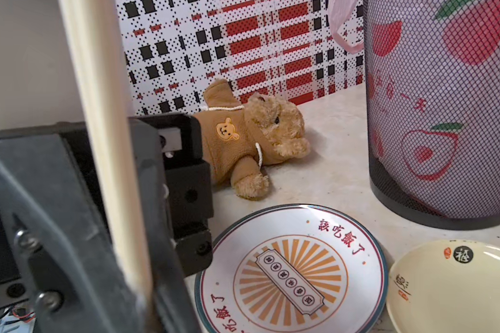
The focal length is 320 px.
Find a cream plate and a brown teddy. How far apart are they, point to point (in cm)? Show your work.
Cream plate: at (477, 307), depth ≈ 29.5 cm
Brown teddy: at (255, 132), depth ≈ 49.7 cm
Offset across the image ≈ 28.3 cm
Depth offset = 49.7 − 29.5 = 20.2 cm
Total distance = √(offset across the image² + depth offset²) = √(28.3² + 20.2²) = 34.8 cm
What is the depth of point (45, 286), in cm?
10.5
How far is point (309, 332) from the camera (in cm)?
29.6
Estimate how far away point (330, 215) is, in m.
0.40
